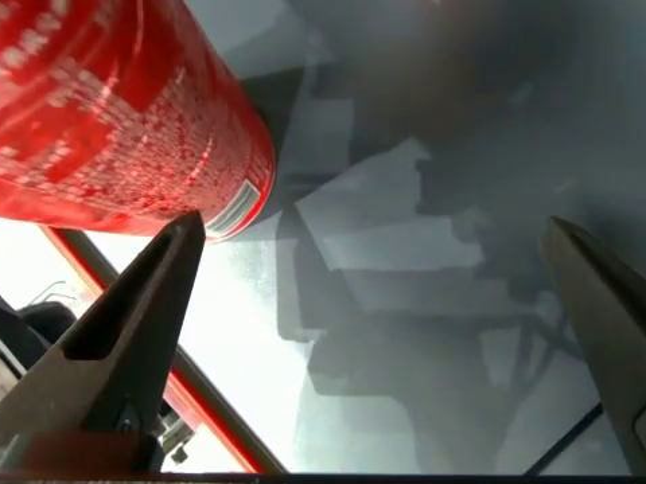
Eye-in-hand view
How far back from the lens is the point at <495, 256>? 18.9 centimetres
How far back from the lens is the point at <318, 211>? 19.5 centimetres
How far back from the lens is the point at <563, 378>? 18.1 centimetres
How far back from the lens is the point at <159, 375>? 9.6 centimetres
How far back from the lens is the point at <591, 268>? 9.8 centimetres
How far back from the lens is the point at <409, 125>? 19.8 centimetres
